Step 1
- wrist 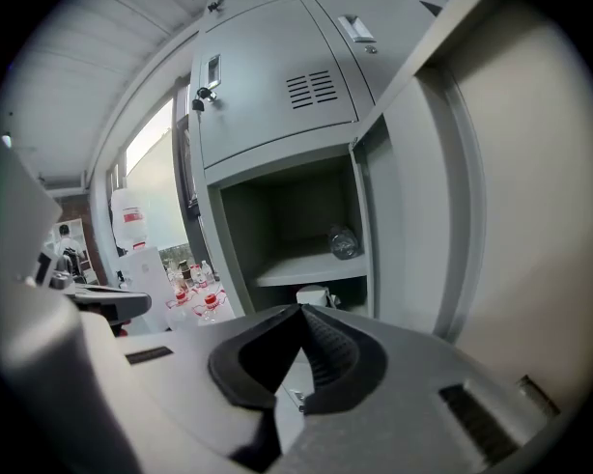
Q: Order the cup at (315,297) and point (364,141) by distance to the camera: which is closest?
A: point (364,141)
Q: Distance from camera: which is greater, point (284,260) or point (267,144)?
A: point (284,260)
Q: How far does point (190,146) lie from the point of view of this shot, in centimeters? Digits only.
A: 21
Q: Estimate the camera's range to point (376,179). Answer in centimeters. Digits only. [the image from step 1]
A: 15
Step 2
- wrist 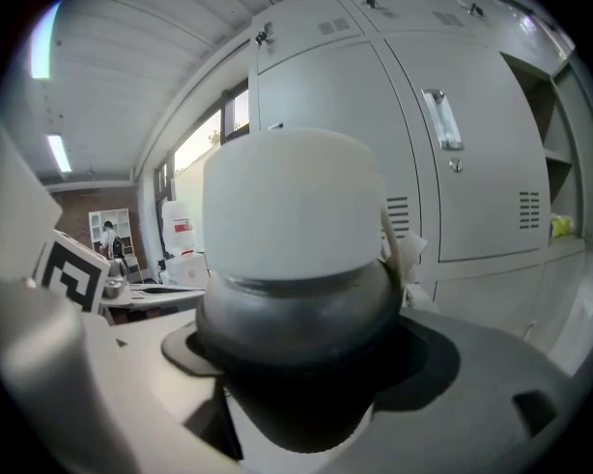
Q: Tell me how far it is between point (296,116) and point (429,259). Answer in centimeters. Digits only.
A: 33
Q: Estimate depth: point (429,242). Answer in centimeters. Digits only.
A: 17
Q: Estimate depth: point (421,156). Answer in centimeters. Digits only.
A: 15
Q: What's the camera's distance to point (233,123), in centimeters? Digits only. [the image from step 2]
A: 118
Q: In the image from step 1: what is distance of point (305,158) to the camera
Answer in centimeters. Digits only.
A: 20
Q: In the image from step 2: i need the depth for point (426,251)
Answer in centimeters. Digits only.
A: 17
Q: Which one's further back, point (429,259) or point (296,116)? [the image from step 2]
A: point (296,116)
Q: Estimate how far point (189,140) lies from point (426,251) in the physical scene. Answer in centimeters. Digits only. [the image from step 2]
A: 254
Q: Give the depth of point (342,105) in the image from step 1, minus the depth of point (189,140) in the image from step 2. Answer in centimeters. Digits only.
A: -137
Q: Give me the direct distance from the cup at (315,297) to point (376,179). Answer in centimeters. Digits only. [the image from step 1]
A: 26
